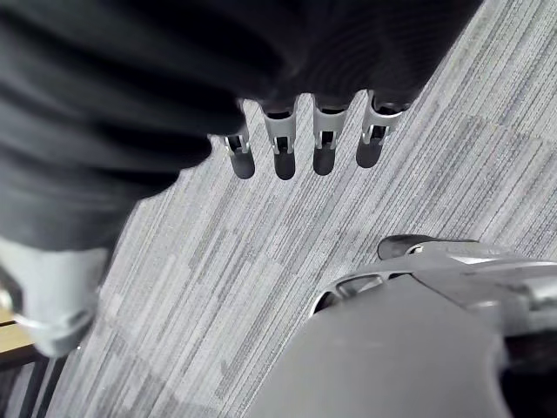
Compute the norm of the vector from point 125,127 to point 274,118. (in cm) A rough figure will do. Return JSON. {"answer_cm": 8}
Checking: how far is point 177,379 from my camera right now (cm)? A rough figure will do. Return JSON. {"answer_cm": 71}
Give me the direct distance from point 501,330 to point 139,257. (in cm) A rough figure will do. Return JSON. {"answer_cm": 85}
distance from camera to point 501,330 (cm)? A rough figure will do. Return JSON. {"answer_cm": 8}
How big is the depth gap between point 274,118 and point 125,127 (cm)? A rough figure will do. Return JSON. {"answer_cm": 7}
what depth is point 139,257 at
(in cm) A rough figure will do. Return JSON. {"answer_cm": 78}
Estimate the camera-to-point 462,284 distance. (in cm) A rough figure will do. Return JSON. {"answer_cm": 11}
